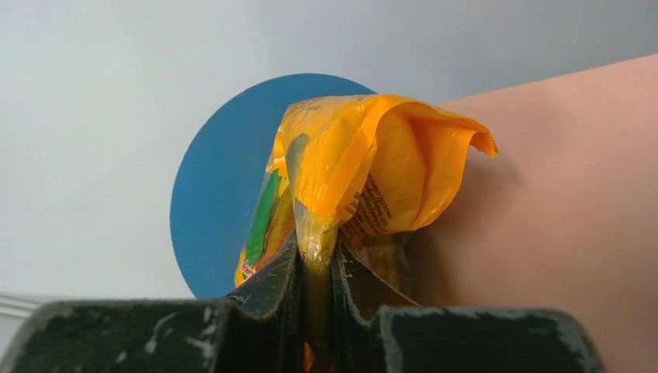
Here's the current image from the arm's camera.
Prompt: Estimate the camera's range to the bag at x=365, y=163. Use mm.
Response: 111 millimetres.

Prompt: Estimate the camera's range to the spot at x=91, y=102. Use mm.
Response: 441 millimetres.

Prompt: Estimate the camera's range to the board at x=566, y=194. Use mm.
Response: 122 millimetres.

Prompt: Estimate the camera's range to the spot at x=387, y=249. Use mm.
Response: 149 millimetres.

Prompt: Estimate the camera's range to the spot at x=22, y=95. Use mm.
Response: 434 millimetres.

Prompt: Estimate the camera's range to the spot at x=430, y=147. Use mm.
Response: 136 millimetres.

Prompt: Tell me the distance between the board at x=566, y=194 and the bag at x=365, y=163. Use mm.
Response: 77 millimetres.

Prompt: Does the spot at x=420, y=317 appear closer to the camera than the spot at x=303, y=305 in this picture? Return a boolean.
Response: True

